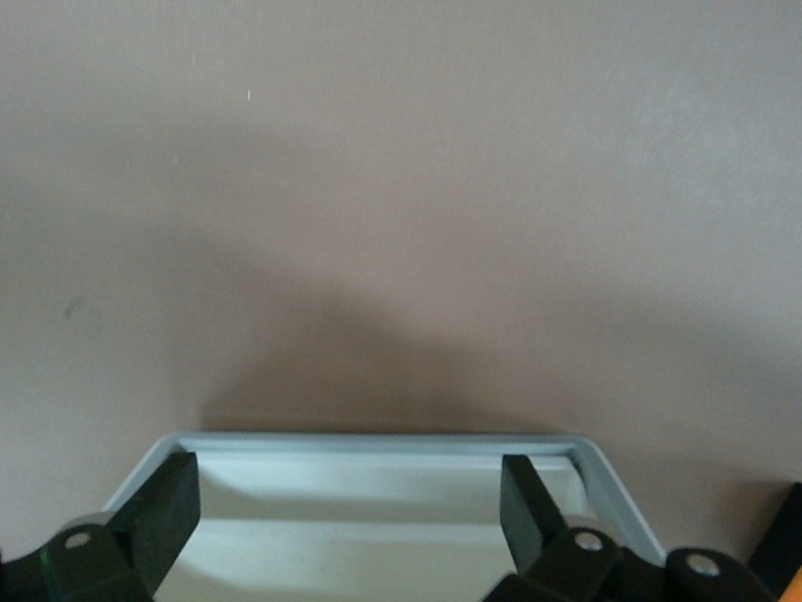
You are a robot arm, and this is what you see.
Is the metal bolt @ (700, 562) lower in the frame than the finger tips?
Yes.
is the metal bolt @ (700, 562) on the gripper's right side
Yes.
